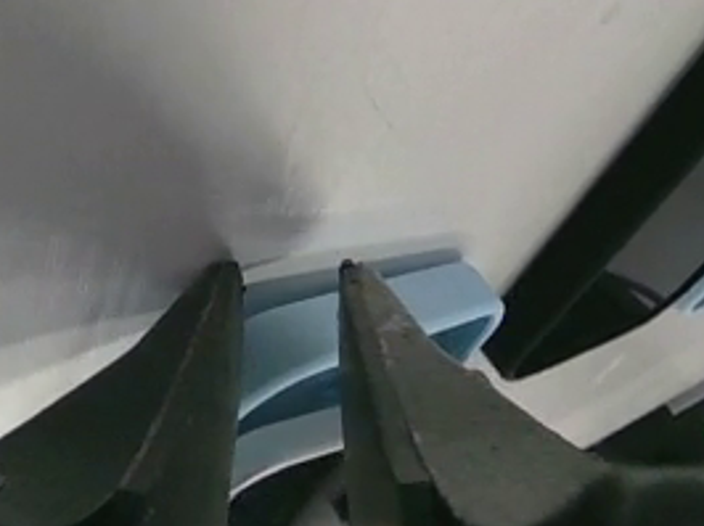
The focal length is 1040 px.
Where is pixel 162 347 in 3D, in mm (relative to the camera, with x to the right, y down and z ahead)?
(-20, 9, 107)

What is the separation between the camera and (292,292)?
165mm

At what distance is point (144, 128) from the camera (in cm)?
11.3

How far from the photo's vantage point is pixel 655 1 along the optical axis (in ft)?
0.533

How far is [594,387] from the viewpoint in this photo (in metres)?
0.399

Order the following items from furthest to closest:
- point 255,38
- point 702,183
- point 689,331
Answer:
point 689,331 → point 702,183 → point 255,38

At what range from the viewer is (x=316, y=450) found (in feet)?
0.569

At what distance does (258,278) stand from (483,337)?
0.180 ft

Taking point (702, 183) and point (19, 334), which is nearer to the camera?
point (19, 334)

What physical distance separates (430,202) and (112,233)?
0.065 meters

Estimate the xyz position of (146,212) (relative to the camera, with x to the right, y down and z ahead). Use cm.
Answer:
(-2.6, -0.6, 12.7)

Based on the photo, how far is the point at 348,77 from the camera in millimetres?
129

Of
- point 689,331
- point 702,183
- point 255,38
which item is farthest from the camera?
point 689,331

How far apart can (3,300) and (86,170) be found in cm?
2.3

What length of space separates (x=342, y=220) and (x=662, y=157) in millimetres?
78

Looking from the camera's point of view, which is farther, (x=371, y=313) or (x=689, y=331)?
(x=689, y=331)

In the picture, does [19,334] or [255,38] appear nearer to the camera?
[255,38]

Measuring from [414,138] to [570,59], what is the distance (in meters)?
0.030

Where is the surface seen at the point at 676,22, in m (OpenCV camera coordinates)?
(0.054, -0.040, 0.174)

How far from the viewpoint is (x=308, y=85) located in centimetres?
12.5

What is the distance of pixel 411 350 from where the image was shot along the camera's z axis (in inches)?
4.24

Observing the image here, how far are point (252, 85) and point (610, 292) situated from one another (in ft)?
0.489

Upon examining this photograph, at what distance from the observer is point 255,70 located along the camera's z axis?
11.6cm
